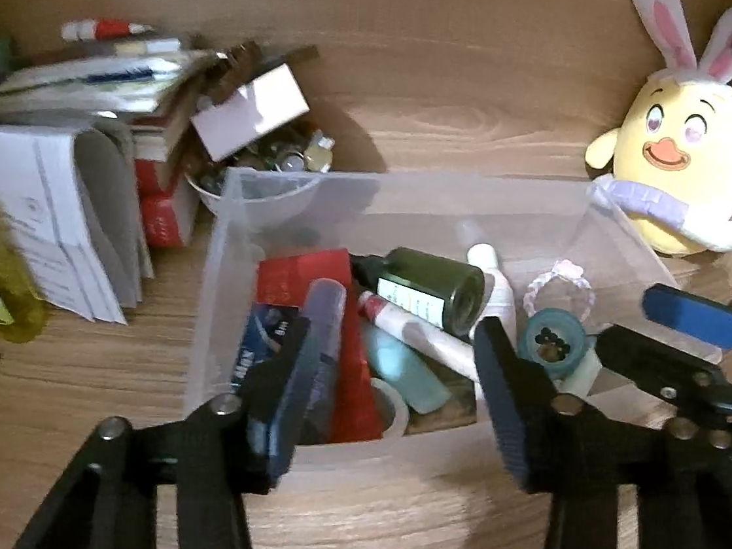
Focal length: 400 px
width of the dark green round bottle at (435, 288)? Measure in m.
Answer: 0.035 metres.
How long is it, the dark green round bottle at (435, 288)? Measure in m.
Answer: 0.067 metres.
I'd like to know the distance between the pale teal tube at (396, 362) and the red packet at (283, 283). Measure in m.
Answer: 0.076 metres.
